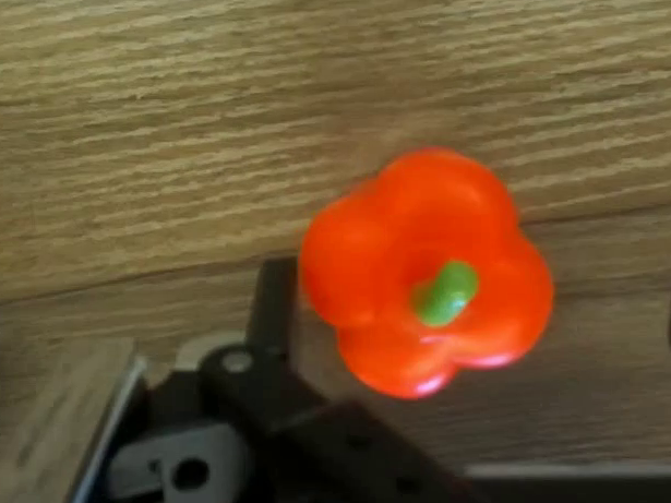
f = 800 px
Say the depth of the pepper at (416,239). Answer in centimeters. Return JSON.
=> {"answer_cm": 16.9}
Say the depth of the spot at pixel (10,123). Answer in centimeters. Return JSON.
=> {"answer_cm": 21.4}
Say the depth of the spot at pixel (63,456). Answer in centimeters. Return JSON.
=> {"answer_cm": 9.8}
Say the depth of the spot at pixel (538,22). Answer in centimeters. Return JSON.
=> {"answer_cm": 20.0}
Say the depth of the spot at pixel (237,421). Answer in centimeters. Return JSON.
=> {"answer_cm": 10.9}
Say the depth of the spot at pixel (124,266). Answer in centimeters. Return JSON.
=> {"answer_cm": 22.5}
